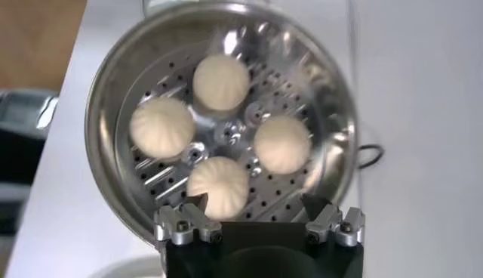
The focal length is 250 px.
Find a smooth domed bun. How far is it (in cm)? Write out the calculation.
Position in the image: (219, 177)
Opposite edges: (198, 165), (241, 208)
Apparent size = sqrt((241 - 198)^2 + (208 - 165)^2) = 61 px
True size: about 7.2 cm
Distance from the camera = focal length * true size / apparent size = 250 * 7.2 / 61 = 29.5 cm
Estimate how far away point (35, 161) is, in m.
0.84
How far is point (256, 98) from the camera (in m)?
0.36
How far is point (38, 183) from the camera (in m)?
0.42
